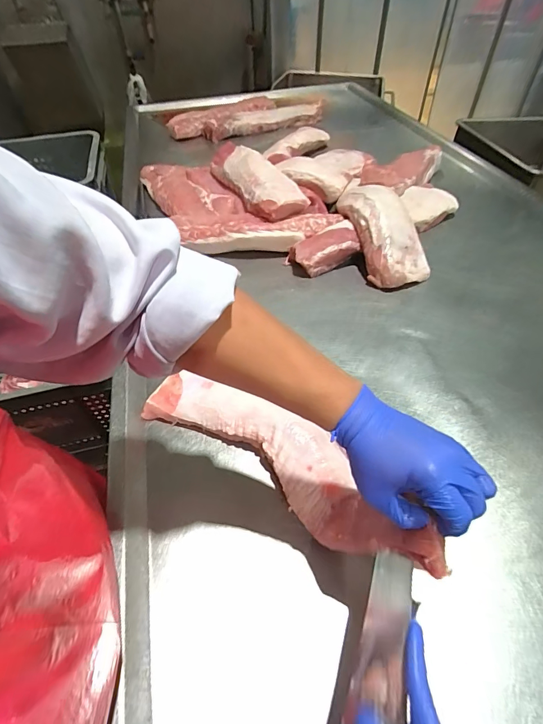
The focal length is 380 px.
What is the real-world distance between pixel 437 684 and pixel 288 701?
155mm

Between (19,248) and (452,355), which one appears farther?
(452,355)

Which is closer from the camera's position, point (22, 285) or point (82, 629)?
point (22, 285)

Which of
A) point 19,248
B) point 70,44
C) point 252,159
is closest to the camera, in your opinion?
point 19,248

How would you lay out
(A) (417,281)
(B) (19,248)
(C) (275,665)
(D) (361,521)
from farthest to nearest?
(A) (417,281) → (C) (275,665) → (D) (361,521) → (B) (19,248)

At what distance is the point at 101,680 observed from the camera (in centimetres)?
30.4

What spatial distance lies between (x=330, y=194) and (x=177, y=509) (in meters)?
0.879

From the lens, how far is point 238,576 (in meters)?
0.476

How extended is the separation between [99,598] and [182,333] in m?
0.230

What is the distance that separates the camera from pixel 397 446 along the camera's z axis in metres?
0.312

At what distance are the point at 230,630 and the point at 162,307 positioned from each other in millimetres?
390

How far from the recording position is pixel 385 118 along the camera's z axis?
159.0 centimetres

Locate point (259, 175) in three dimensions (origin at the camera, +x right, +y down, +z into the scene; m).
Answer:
(-0.032, -0.489, 0.985)

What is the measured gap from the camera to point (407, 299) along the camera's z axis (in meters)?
0.816

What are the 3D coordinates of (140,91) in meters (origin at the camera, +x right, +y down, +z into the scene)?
(-0.739, -1.531, 2.128)

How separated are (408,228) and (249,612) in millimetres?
790

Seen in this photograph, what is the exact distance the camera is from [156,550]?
479 millimetres

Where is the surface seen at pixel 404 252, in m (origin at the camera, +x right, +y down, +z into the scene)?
(0.289, -0.239, 0.819)

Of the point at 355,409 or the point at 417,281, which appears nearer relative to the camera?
the point at 355,409

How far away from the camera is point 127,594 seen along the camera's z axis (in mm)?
436

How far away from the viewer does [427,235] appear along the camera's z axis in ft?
3.307

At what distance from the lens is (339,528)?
16.42 inches

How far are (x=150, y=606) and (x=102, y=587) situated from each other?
5.95 inches
